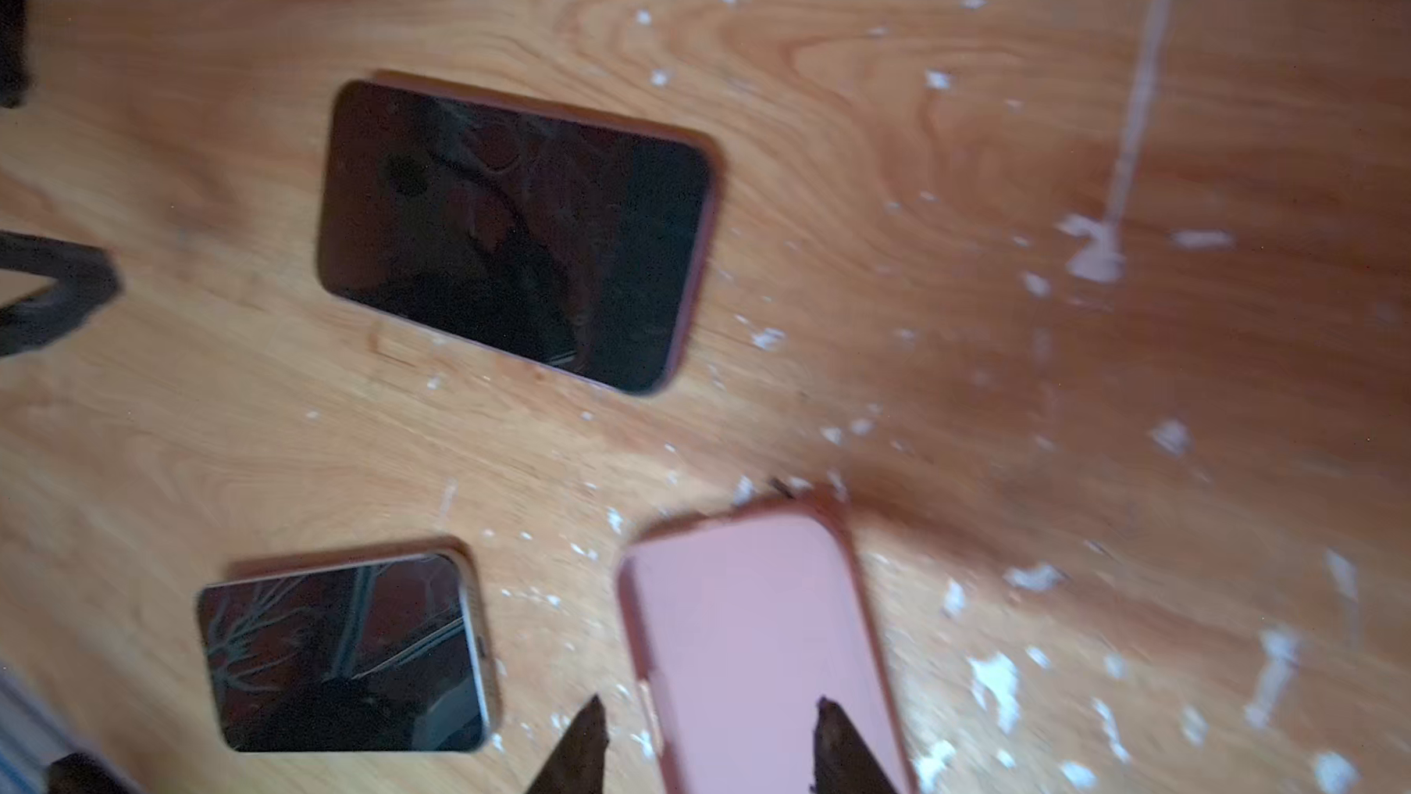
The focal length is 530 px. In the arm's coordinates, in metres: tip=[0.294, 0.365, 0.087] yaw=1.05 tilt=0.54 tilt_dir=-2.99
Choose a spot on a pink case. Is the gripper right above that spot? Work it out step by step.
Pink case: pixel (745, 616)
Going straight down, the gripper lands at: (780, 602)
Gap right in the image ≈ -0.011 m
Gap up in the image ≈ -0.005 m
Image right, in the arm's axes = (cos(yaw), sin(yaw)) = (cos(1.05), sin(1.05)) = (0.498, 0.867)
Image up, in the arm's axes = (-sin(yaw), cos(yaw)) = (-0.867, 0.498)
Move = gap right × image right + gap up × image up = -0.011 × (0.498, 0.867) + (-0.005) × (-0.867, 0.498) = (-0.001, -0.012) m
New position = tip + move = (0.294, 0.365) + (-0.001, -0.012) = (0.293, 0.353) m
Length of the move = √((-0.001)² + (-0.012)²) = 0.012 m
Lined up (within 0.02 m)? 0.012 < 0.02, so yes
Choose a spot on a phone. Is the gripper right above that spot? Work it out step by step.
Phone: pixel (516, 219)
Going straight down, the gripper lands at: (780, 602)
Gap right in the image ≈ -0.087 m
Gap up in the image ≈ 0.111 m
Image right, in the arm's axes = (cos(yaw), sin(yaw)) = (cos(1.05), sin(1.05)) = (0.498, 0.867)
Image up, in the arm's axes = (-sin(yaw), cos(yaw)) = (-0.867, 0.498)
Move = gap right × image right + gap up × image up = -0.087 × (0.498, 0.867) + 0.111 × (-0.867, 0.498) = (-0.140, -0.020) m
New position = tip + move = (0.294, 0.365) + (-0.140, -0.020) = (0.154, 0.345) m
Length of the move = √((-0.140)² + (-0.020)²) = 0.141 m
Lined up (within 0.02 m)? 0.141 ≥ 0.02, so no
